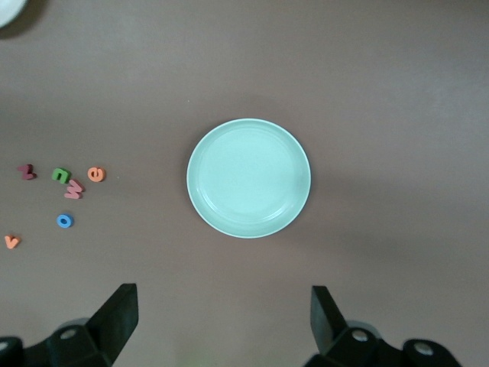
From the wrist cam's point of view, where is the plate near (x=248, y=171) relative to the gripper's aim, horizontally and vertically, in millimeters?
right by 18 millimeters, then up by 43 millimeters
Along the tool's pointing axis, how far past the tip is the plate near (x=248, y=171), in millimeters?
approx. 334 millimeters
